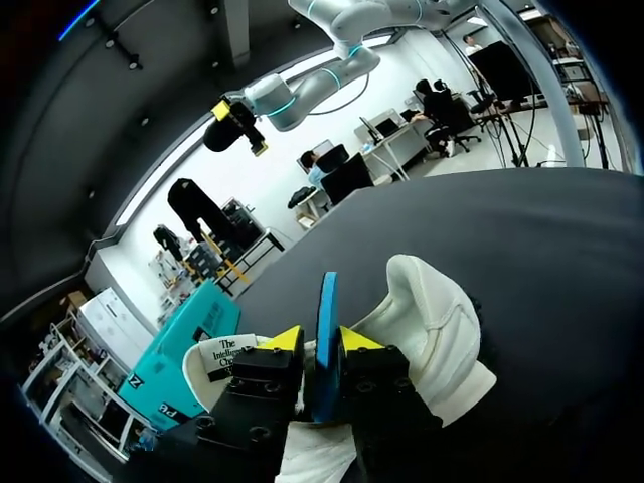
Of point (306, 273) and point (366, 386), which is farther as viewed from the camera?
point (306, 273)

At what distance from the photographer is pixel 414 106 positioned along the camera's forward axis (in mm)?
3056

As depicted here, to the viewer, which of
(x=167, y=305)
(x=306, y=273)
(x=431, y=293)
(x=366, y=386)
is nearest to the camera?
(x=366, y=386)

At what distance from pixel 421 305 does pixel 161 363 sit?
0.40m

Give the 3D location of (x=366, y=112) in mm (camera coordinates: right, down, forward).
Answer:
(803, -2331, 3095)

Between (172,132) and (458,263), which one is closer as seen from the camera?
(458,263)

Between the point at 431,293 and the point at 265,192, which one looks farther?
the point at 265,192

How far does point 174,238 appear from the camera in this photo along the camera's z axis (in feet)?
7.19

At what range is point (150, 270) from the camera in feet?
8.99

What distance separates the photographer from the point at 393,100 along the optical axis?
10.256 feet

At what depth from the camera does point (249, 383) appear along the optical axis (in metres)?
0.07

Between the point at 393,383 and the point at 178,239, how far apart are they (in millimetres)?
2875

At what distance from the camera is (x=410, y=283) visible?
103mm

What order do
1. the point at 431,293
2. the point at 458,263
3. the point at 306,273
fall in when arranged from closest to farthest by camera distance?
1. the point at 431,293
2. the point at 458,263
3. the point at 306,273

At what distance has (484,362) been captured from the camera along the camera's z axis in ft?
0.37

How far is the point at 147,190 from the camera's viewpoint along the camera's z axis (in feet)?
7.63

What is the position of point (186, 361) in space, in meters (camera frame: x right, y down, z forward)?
(-0.076, 0.065, 0.090)

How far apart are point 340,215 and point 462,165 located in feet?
7.95

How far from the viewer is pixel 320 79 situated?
1.632ft

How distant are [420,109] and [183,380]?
433.2 cm

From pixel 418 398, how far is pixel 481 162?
279.5 centimetres

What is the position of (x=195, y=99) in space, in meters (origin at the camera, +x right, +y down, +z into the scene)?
(-1.857, -2.199, 2.184)

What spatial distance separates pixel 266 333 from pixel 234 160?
10.022 ft
